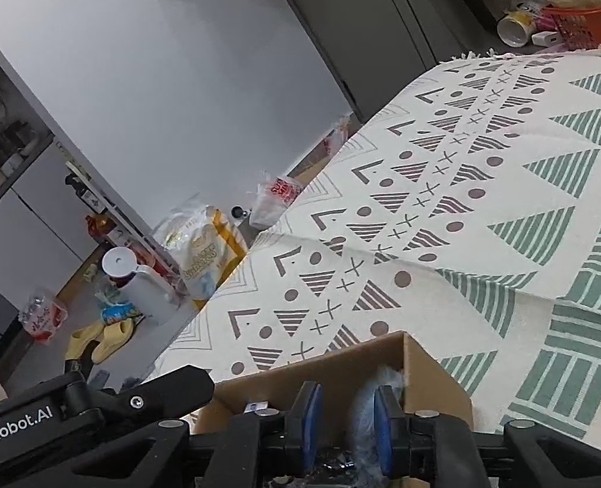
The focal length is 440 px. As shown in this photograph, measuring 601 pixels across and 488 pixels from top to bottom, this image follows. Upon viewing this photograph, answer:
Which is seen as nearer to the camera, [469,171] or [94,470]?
[94,470]

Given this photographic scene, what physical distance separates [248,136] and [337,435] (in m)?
1.377

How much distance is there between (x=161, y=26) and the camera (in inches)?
49.04

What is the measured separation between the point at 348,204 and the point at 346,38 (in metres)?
1.180

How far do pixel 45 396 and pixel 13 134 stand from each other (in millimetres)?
2728

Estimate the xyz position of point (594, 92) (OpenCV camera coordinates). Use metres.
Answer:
(0.324, -0.182, 0.395)

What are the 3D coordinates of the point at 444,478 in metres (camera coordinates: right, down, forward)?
(0.024, 0.039, 0.063)

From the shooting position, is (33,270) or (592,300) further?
(33,270)

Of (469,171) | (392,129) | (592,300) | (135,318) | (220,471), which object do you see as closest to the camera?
(220,471)

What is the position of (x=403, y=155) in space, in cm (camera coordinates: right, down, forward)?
(12.1, -10.7, 51.1)

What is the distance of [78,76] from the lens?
1.138m

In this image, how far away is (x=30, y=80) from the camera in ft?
3.463

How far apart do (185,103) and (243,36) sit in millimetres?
320

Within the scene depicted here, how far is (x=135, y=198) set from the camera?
1322 mm

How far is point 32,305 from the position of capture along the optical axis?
2.096 m

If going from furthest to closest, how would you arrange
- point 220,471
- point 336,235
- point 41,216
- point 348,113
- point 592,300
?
1. point 41,216
2. point 348,113
3. point 336,235
4. point 592,300
5. point 220,471

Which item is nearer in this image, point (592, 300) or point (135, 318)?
point (592, 300)

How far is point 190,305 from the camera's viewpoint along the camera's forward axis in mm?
1461

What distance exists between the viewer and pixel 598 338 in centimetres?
22.1

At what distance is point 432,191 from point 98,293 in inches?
62.65

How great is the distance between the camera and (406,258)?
37.0 centimetres

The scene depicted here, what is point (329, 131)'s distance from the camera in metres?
1.674

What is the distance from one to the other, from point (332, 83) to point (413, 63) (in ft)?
1.326
